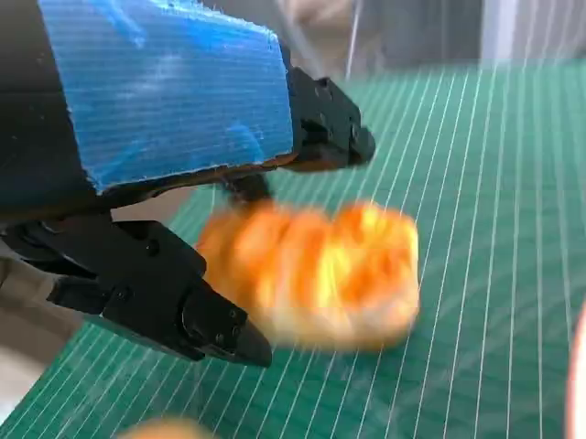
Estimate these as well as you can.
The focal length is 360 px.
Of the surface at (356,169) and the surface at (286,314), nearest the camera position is the surface at (286,314).
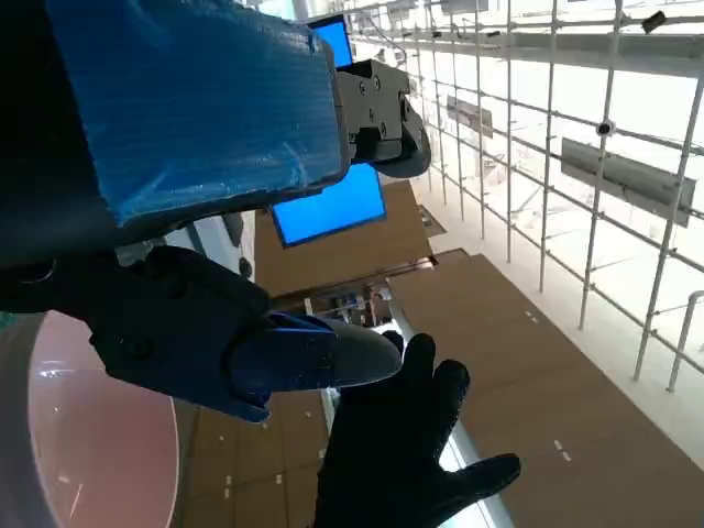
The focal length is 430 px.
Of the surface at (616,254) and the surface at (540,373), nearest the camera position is the surface at (540,373).
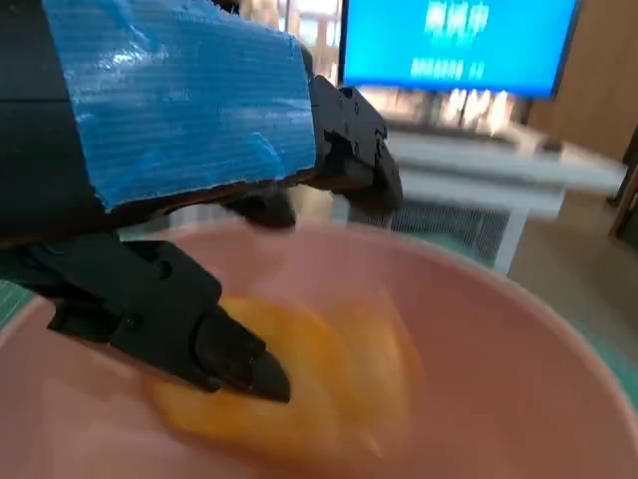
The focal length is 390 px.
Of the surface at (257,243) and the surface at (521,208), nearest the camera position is the surface at (257,243).
